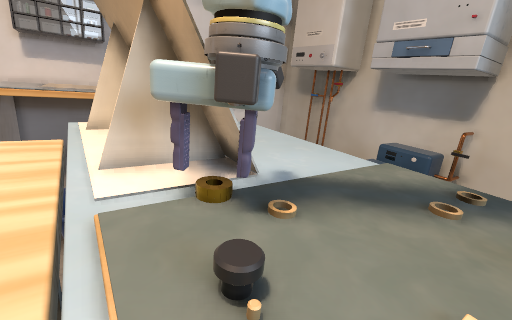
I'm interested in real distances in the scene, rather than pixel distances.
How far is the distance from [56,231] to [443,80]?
1821mm

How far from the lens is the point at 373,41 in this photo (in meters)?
1.776

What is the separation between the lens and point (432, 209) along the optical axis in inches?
10.60

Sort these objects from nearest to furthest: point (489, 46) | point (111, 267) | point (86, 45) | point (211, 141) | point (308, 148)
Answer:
point (111, 267) → point (211, 141) → point (308, 148) → point (489, 46) → point (86, 45)

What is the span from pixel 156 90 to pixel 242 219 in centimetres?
13.0

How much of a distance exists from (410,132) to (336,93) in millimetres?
582

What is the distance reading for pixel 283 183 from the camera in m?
0.310

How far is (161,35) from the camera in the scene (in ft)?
1.025

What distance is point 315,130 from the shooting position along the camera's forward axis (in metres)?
2.278

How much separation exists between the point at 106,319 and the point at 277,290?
0.090 m

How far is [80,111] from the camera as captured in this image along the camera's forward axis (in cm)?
168.4

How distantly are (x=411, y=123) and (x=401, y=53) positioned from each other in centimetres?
49.0

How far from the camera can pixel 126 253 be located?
6.53 inches

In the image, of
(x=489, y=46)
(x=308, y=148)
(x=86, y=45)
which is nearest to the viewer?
(x=308, y=148)

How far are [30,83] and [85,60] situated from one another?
1.158 feet

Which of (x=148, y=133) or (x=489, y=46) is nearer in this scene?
(x=148, y=133)

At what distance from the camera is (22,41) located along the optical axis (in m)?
1.443

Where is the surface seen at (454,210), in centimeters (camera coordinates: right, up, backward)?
(20.8, -5.3, -27.1)

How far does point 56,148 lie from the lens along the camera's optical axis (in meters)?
0.390

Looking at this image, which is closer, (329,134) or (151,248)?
(151,248)

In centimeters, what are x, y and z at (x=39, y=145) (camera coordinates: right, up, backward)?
(-33.1, 2.2, -39.6)

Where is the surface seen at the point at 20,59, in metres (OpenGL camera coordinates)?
(-1.328, 0.567, -1.459)

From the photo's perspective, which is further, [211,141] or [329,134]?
[329,134]
